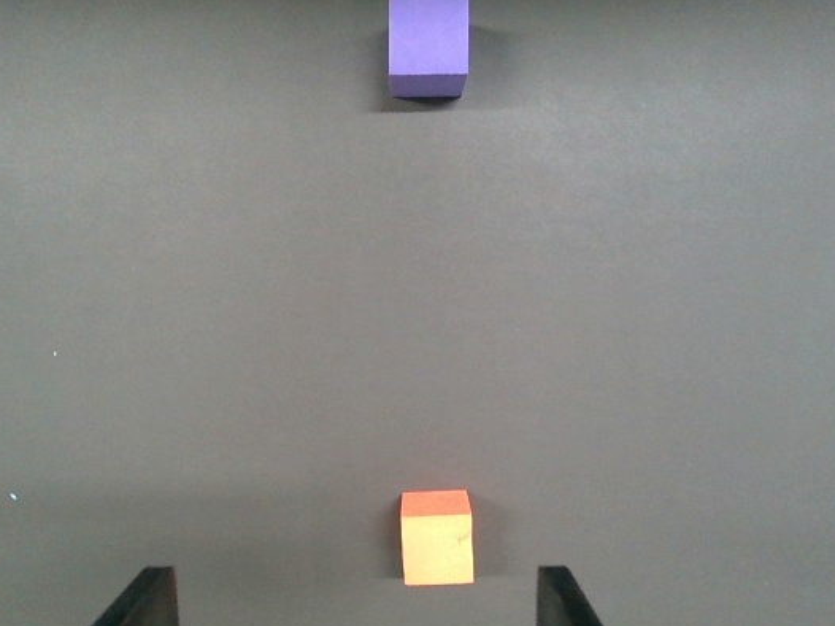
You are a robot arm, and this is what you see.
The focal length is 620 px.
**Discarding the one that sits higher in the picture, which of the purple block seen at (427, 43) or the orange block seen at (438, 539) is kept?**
the orange block

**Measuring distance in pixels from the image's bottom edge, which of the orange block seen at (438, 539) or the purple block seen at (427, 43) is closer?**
the orange block

